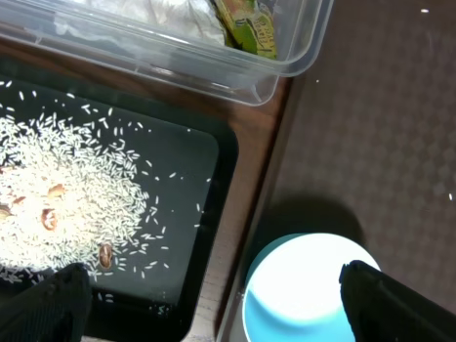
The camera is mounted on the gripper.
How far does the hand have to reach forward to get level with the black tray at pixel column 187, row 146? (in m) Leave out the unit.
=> 0.190
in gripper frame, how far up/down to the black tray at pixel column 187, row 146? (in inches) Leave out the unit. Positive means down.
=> 1.4
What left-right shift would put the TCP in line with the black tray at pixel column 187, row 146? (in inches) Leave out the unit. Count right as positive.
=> -0.9
